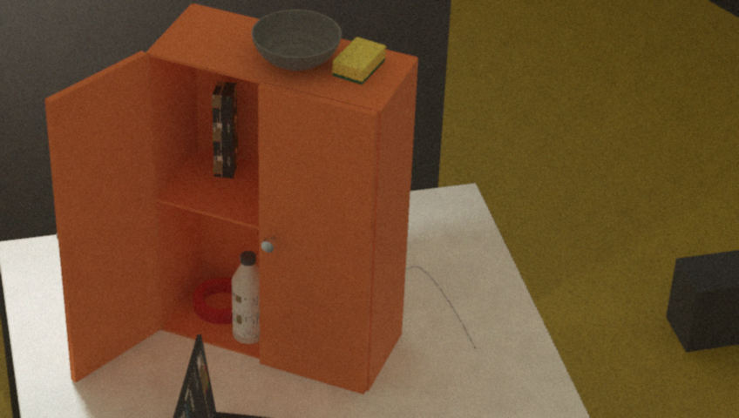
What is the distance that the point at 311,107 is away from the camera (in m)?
3.00

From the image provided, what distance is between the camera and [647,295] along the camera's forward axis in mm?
4865

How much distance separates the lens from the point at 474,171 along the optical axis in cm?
528.8

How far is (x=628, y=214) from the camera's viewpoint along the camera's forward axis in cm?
514.8

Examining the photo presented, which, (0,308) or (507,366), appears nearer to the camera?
(507,366)

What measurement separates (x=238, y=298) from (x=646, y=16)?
2990 millimetres

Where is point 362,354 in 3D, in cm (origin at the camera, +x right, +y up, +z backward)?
(-1.2, -26.6, -328.9)

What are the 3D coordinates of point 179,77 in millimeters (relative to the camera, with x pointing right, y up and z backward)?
(-341, 236, -3243)

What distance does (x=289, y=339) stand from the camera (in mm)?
3337

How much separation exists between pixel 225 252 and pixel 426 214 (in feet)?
1.58

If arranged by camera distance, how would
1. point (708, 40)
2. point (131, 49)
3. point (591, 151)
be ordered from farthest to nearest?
point (708, 40) → point (591, 151) → point (131, 49)

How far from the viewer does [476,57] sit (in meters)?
5.78

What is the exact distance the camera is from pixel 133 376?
11.058ft

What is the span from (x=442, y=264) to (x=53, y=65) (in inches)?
36.31

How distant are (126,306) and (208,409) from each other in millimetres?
276

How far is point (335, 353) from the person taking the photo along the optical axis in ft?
10.87

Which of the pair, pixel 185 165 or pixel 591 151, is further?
pixel 591 151

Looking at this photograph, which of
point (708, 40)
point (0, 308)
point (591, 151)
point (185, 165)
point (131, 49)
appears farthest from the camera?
point (708, 40)

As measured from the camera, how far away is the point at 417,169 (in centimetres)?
420.4

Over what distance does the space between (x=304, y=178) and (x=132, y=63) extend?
1.163 ft

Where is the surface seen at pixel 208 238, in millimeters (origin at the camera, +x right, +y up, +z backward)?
(-316, -57, -3538)

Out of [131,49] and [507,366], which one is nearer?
[507,366]

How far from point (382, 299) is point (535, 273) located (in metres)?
1.70
